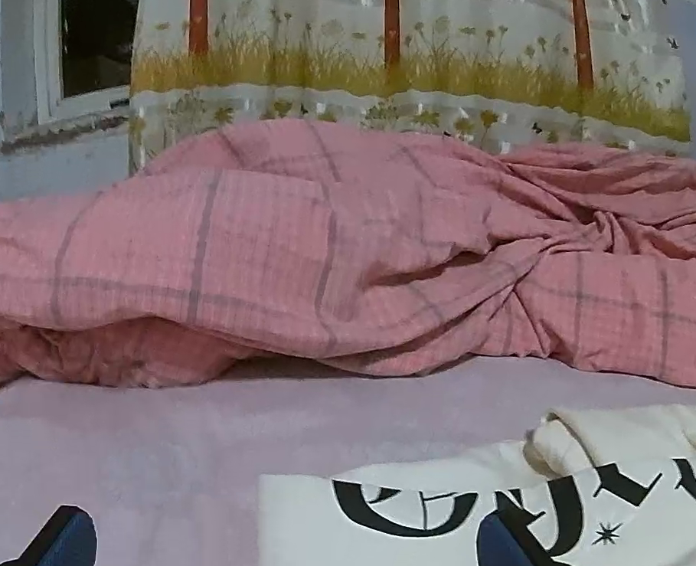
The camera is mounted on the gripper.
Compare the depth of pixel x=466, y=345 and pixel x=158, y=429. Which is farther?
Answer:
pixel x=466, y=345
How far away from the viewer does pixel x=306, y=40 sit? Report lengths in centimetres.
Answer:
93.5 cm
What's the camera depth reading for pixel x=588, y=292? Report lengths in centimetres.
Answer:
47.8 cm
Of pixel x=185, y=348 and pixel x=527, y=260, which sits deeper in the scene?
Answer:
pixel x=527, y=260
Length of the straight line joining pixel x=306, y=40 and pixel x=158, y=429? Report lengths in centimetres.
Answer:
88.9 cm
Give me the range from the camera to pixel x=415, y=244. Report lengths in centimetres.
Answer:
45.8 cm
